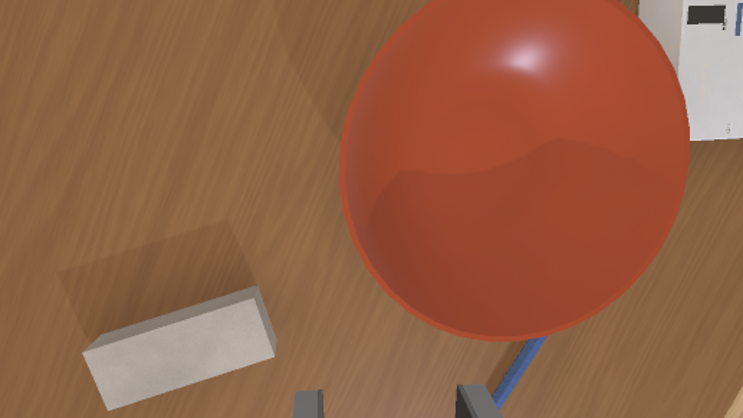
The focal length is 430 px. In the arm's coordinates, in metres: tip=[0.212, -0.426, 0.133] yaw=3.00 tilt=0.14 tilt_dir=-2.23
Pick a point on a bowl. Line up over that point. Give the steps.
Bowl: pixel (515, 157)
Spot straight below the gripper: (337, 263)
Error right in the picture ≈ 0.107 m
Error up in the picture ≈ 0.061 m
Picture right, in the arm's axes = (cos(yaw), sin(yaw)) = (cos(3.00), sin(3.00)) = (-0.990, 0.141)
Picture up, in the arm's axes = (-sin(yaw), cos(yaw)) = (-0.141, -0.990)
Move = error right × picture right + error up × picture up = 0.107 × (-0.990, 0.141) + 0.061 × (-0.141, -0.990) = (-0.115, -0.045) m
New position = tip + move = (0.212, -0.426) + (-0.115, -0.045) = (0.097, -0.471) m
Distance to move = √((-0.115)² + (-0.045)²) = 0.123 m
Lined up already (within 0.02 m)? 0.123 ≥ 0.02, so no
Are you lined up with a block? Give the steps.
Block: pixel (181, 348)
Spot straight below the gripper: (337, 263)
Error right in the picture ≈ -0.090 m
Error up in the picture ≈ -0.038 m
Picture right, in the arm's axes = (cos(yaw), sin(yaw)) = (cos(3.00), sin(3.00)) = (-0.990, 0.141)
Picture up, in the arm's axes = (-sin(yaw), cos(yaw)) = (-0.141, -0.990)
Move = error right × picture right + error up × picture up = -0.090 × (-0.990, 0.141) + (-0.038) × (-0.141, -0.990) = (0.094, 0.025) m
New position = tip + move = (0.212, -0.426) + (0.094, 0.025) = (0.306, -0.401) m
Distance to move = √(0.094² + 0.025²) = 0.097 m
Lined up (within 0.02 m)? 0.097 ≥ 0.02, so no
